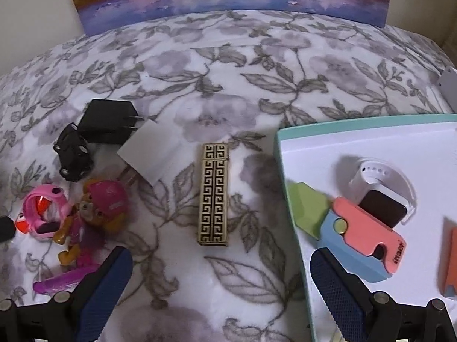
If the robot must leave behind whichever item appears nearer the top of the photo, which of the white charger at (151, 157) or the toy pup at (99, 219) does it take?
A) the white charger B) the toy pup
B
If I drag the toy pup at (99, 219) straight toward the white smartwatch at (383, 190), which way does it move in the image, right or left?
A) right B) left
A
